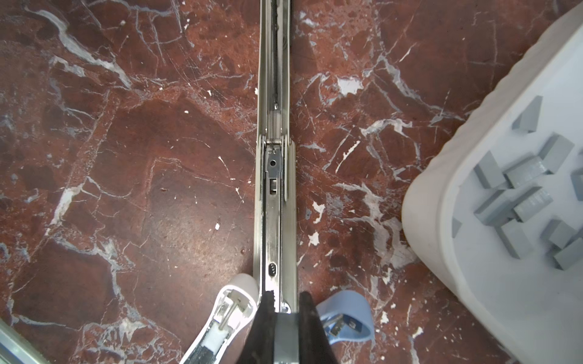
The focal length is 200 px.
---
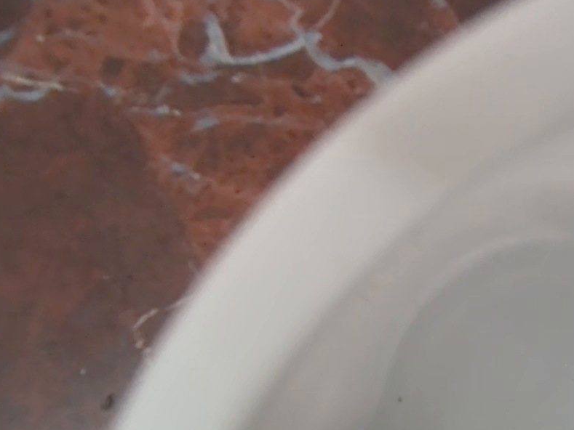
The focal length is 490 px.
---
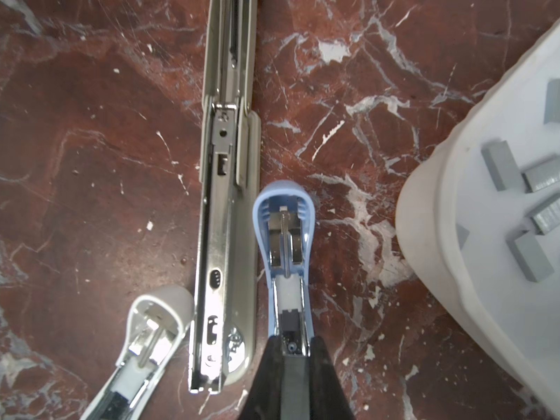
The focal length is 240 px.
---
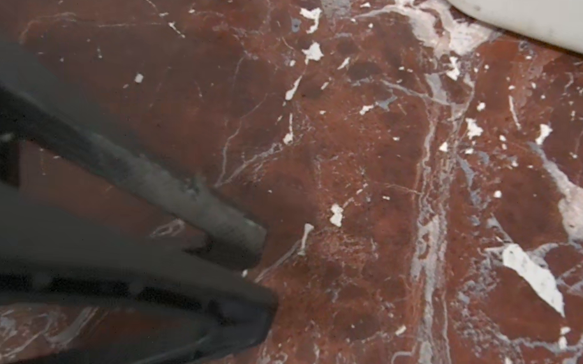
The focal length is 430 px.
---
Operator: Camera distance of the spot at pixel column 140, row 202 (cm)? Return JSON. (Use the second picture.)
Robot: {"estimate_cm": 9.8}
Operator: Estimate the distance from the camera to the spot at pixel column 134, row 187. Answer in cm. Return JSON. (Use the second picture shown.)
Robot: {"estimate_cm": 9.9}
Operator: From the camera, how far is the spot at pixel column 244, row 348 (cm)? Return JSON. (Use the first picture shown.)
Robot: {"estimate_cm": 6.3}
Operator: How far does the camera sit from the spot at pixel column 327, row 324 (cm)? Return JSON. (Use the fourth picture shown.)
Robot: {"estimate_cm": 14.7}
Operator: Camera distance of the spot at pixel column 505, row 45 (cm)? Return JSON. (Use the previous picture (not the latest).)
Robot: {"estimate_cm": 15.2}
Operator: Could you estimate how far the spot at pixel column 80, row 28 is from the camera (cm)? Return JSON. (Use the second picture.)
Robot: {"estimate_cm": 10.0}
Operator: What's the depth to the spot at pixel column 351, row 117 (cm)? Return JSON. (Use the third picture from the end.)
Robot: {"estimate_cm": 9.0}
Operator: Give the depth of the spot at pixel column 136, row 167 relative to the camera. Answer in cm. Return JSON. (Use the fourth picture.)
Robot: {"estimate_cm": 10.6}
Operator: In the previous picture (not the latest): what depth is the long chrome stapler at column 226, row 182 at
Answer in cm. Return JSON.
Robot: {"estimate_cm": 12.7}
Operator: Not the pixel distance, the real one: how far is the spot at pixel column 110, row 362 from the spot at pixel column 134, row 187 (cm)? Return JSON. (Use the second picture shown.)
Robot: {"estimate_cm": 3.0}
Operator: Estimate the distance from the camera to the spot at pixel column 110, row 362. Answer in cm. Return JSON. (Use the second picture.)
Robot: {"estimate_cm": 10.0}
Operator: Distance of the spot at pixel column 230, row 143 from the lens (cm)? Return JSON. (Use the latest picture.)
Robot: {"estimate_cm": 19.1}
